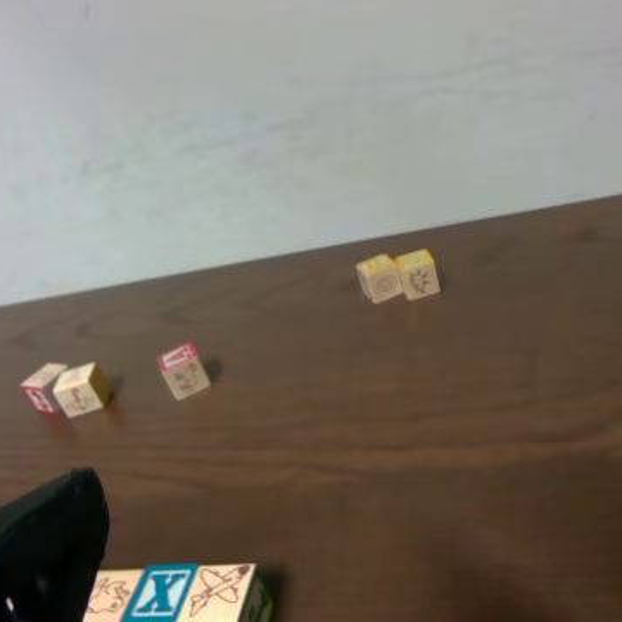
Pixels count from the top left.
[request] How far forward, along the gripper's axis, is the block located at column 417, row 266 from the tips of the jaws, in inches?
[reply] 14.8in in the pointing direction.
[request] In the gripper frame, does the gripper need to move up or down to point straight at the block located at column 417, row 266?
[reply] It's down.
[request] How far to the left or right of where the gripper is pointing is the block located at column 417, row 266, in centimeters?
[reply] 3.6cm to the right or so.
